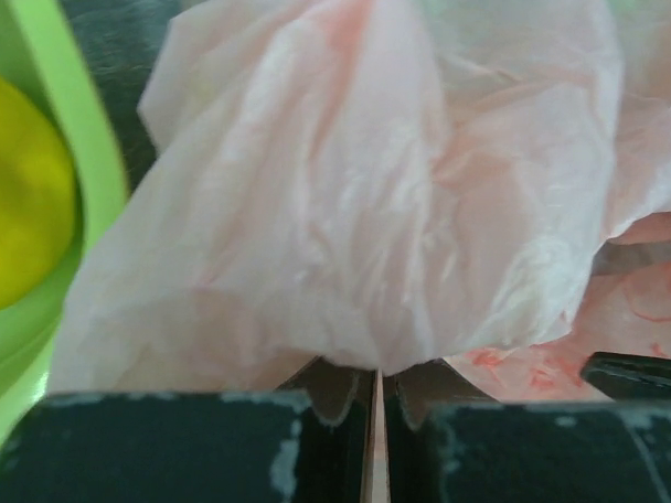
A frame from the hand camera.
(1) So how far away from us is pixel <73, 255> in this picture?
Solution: 6.9 in
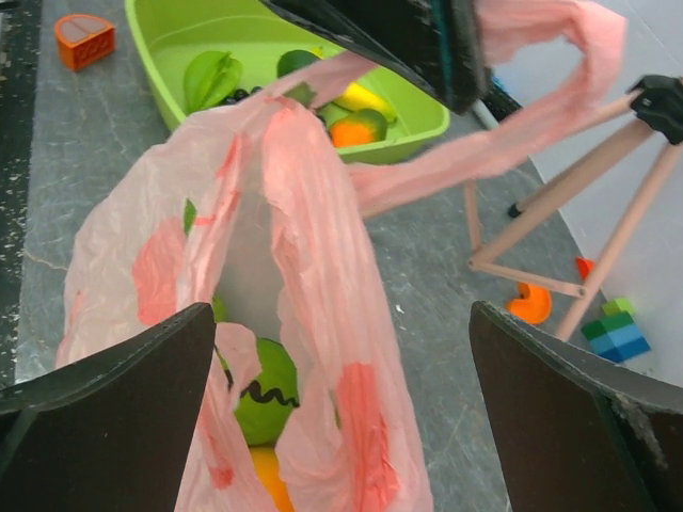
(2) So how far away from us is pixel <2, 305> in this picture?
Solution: 14.4 in
